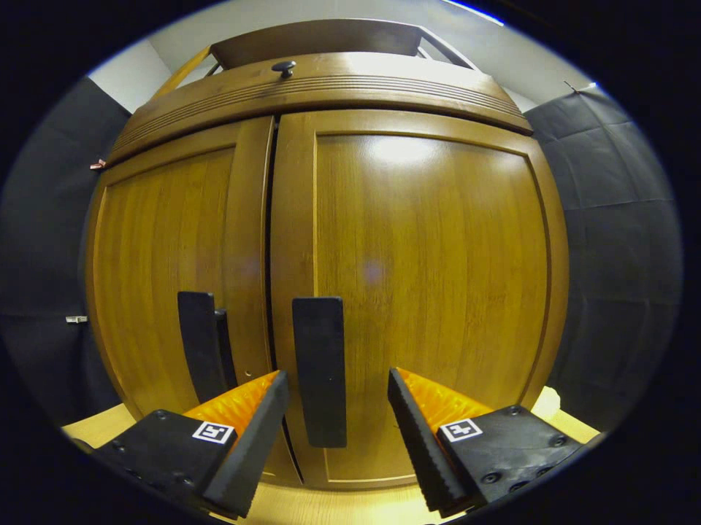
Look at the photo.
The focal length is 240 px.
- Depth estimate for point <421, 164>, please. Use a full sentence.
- The estimated depth of point <421, 164> from the camera is 17.1 centimeters.
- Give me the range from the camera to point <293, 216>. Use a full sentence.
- The distance from the camera to point <293, 216> comes out to 16.6 centimeters.
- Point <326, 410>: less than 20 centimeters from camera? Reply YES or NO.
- YES
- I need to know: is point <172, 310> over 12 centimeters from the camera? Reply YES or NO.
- YES
